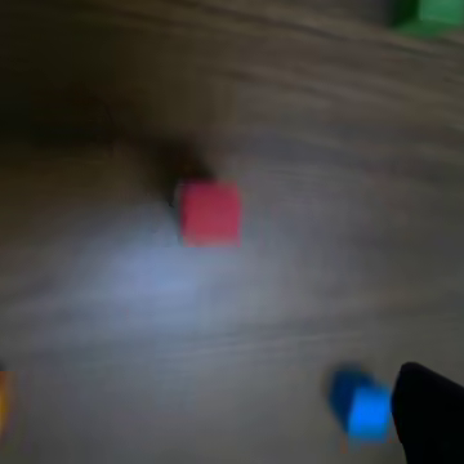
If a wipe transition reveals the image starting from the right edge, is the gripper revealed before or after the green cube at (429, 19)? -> After.
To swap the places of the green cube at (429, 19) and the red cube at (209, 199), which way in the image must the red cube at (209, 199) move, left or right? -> Right.
